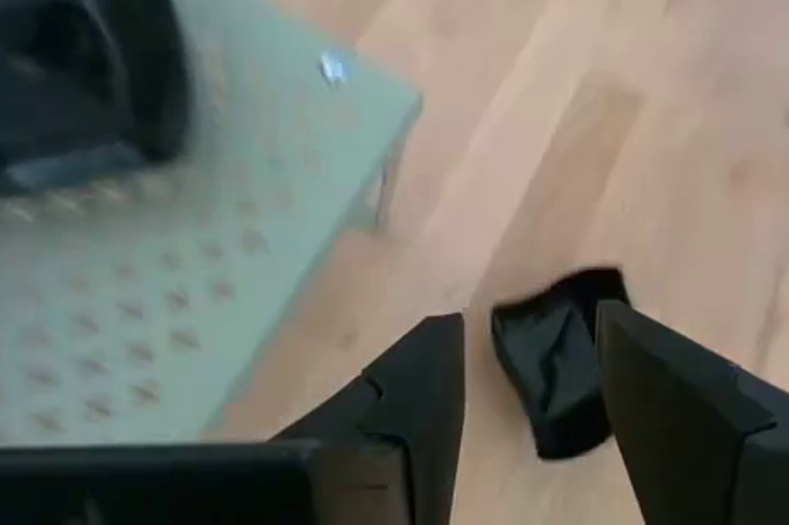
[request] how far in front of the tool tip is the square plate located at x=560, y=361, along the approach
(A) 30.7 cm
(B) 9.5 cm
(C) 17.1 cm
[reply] (C) 17.1 cm
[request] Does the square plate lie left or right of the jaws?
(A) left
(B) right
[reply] (B) right
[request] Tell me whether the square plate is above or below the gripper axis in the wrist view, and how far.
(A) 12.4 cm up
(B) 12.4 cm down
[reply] (B) 12.4 cm down
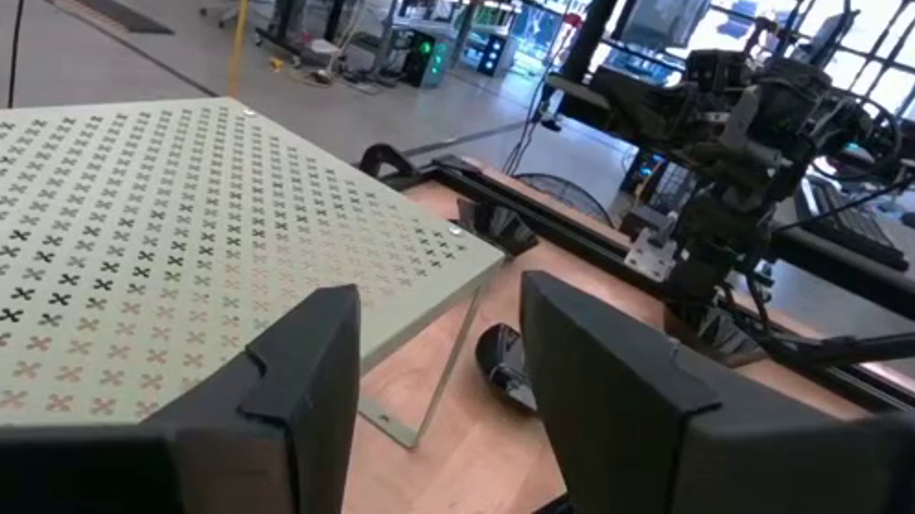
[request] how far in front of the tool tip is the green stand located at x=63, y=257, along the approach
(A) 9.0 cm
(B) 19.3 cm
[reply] (A) 9.0 cm
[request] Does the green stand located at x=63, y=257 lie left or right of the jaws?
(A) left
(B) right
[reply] (A) left
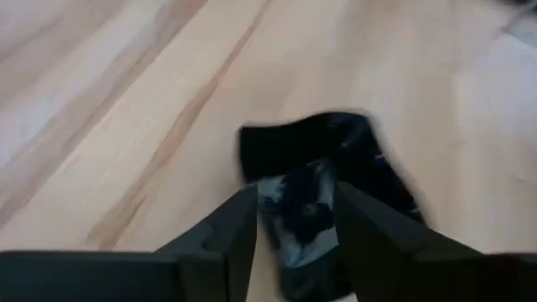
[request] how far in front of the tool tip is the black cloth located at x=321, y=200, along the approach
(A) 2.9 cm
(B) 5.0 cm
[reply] (A) 2.9 cm
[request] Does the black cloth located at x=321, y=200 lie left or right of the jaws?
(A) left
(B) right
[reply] (B) right
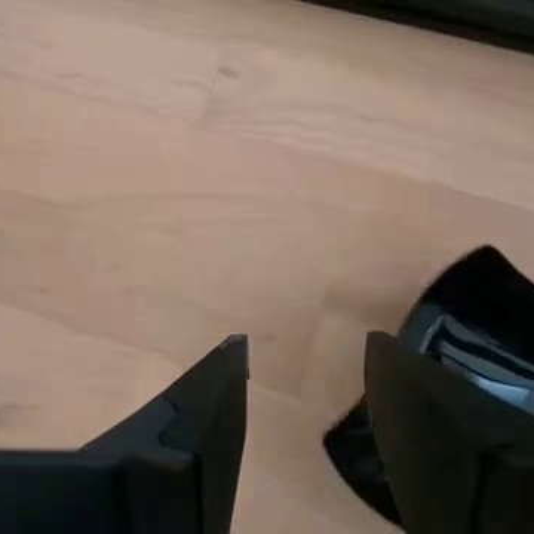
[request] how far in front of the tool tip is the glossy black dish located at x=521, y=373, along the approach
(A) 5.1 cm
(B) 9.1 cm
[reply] (A) 5.1 cm
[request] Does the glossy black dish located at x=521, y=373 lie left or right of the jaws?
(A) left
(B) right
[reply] (B) right
